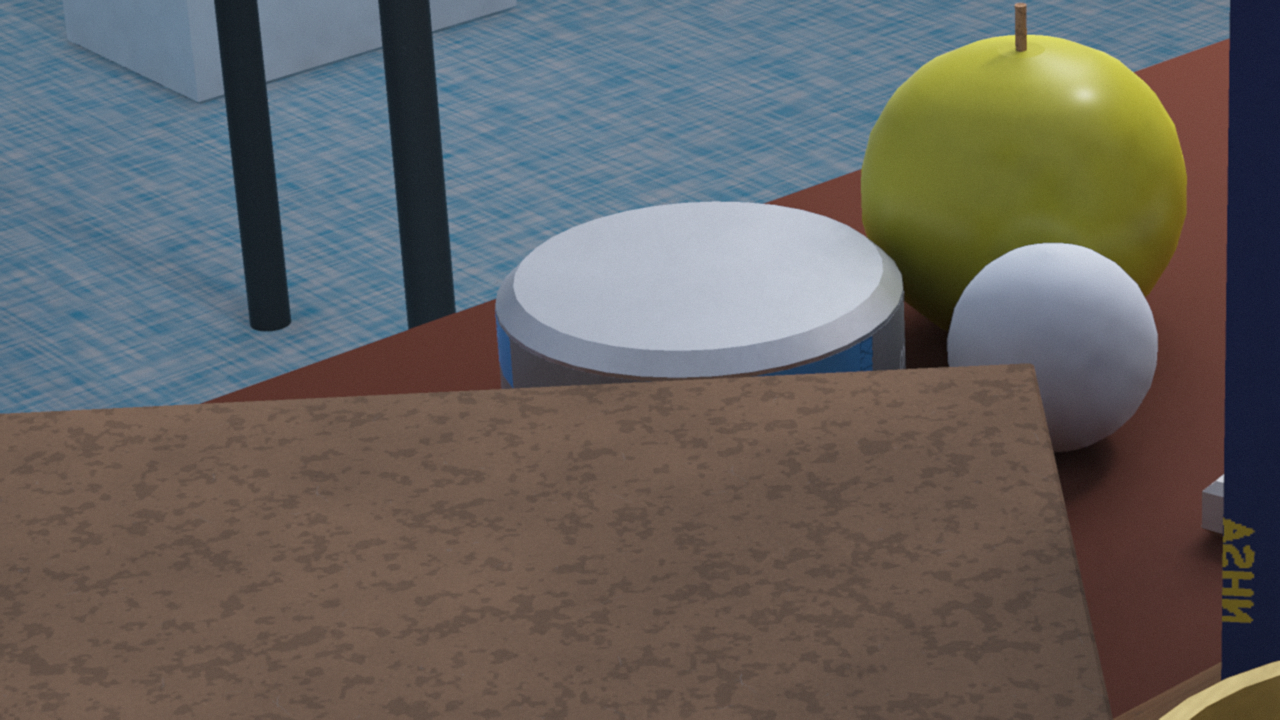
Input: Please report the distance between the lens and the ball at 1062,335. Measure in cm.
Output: 72.1
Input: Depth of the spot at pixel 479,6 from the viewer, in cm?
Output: 296.4
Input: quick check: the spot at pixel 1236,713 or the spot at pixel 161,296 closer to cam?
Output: spot at pixel 1236,713
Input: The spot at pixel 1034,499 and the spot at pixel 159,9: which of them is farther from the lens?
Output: spot at pixel 159,9
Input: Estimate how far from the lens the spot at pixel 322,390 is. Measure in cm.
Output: 79.4
